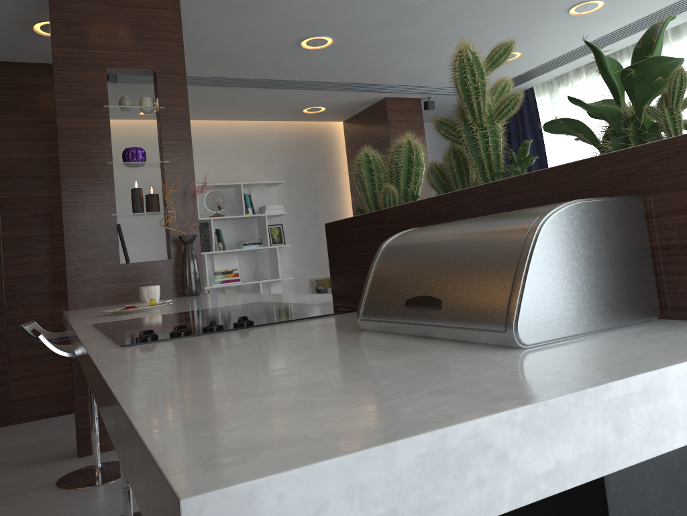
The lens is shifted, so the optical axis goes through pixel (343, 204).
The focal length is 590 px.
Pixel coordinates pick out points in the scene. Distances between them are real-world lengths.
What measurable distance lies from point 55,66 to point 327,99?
10.7 ft

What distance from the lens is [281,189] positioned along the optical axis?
6944 millimetres

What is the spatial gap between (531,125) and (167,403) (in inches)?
264

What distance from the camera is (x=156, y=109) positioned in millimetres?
3500

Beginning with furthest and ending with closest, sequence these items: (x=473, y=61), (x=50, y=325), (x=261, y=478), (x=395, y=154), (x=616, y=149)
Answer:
(x=50, y=325), (x=395, y=154), (x=473, y=61), (x=616, y=149), (x=261, y=478)

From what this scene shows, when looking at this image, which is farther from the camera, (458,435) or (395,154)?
(395,154)

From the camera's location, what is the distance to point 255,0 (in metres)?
3.75

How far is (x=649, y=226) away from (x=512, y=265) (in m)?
0.20

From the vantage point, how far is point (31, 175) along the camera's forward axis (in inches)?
168

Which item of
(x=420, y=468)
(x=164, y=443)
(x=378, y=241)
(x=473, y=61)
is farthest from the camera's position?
(x=378, y=241)

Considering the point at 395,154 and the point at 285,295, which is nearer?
the point at 395,154

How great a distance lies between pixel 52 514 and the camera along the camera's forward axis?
233 cm

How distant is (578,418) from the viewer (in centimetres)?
41

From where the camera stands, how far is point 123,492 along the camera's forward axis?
6.84 ft

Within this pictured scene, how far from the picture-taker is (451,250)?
0.74 m

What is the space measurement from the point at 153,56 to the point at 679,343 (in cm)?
346

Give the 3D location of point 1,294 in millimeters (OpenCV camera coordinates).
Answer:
(-2361, 617, 4085)

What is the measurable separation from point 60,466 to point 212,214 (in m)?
3.78

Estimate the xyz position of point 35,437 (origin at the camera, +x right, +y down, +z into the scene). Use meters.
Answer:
(-1.87, 1.41, 3.60)

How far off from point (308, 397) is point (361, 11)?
3.90 metres

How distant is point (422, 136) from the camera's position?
6.51 metres

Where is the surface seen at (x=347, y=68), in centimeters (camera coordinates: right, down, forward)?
(4, -122, 527)

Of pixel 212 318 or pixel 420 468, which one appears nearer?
pixel 420 468
